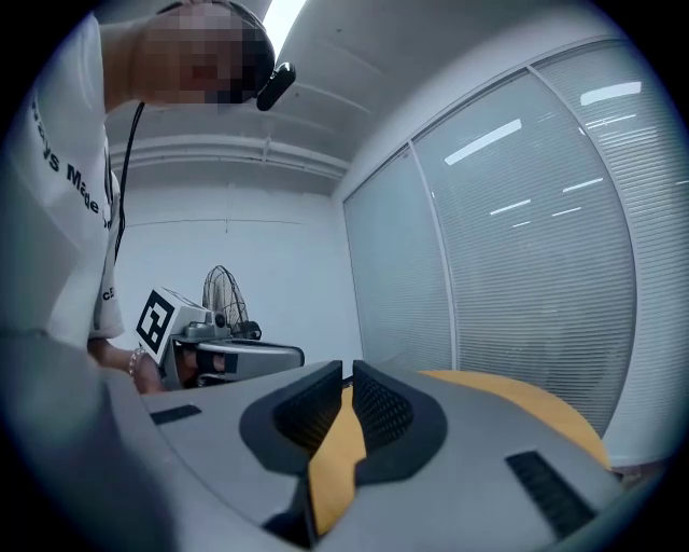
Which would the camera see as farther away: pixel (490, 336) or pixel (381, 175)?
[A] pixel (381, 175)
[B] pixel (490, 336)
A
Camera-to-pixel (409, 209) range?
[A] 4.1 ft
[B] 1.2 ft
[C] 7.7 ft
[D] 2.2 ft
A
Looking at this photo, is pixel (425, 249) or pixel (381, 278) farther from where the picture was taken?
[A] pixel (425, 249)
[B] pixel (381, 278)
B
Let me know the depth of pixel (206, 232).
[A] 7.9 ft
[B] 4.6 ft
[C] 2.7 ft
B
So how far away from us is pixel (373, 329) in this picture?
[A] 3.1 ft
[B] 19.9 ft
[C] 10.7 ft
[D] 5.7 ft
D
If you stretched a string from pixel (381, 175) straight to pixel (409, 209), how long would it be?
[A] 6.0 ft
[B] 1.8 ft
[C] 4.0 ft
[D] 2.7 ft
B
